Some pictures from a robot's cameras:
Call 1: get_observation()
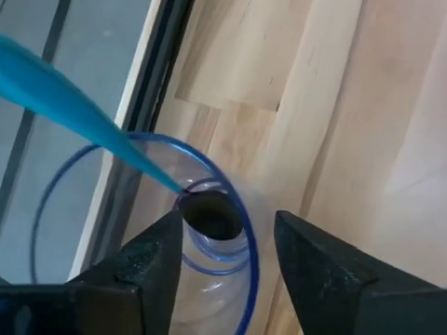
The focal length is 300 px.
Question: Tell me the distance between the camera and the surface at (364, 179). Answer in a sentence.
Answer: The camera is 21.6 cm from the surface at (364, 179).

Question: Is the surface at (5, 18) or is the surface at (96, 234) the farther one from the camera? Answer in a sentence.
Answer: I'd go with the surface at (5, 18).

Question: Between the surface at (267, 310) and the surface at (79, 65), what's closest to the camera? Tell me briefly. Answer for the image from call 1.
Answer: Closer: the surface at (267, 310)

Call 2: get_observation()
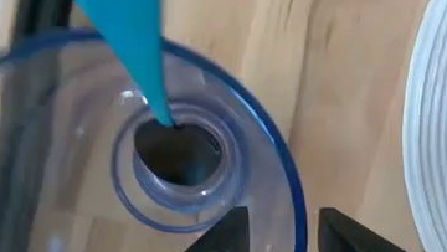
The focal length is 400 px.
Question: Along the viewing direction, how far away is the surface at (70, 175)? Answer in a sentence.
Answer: I'd say 23.1 cm.

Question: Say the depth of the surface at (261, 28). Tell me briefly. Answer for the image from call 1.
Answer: Looks like 23.9 cm.

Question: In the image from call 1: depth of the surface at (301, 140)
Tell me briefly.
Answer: 22.7 cm or so.

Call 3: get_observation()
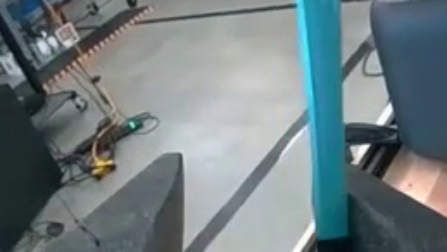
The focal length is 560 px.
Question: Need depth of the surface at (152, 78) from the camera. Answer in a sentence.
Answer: It's 335.9 cm away.

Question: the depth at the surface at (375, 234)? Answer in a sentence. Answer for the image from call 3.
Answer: It's about 7.9 cm away.

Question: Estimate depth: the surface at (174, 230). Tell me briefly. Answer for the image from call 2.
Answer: Somewhere near 23.0 cm.

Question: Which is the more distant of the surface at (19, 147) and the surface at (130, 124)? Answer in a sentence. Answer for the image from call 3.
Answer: The farther one is the surface at (130, 124).

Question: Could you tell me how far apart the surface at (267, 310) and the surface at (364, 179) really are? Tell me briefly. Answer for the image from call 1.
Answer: Close to 11.7 cm.

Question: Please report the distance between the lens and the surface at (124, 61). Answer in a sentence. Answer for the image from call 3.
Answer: That's 382.2 cm.

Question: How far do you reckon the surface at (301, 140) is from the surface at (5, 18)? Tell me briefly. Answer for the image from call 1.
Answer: roughly 177.3 cm

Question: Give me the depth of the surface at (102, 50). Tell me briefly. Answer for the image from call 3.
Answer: About 419.0 cm from the camera.

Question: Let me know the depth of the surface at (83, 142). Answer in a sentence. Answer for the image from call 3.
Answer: It's about 289.9 cm away.

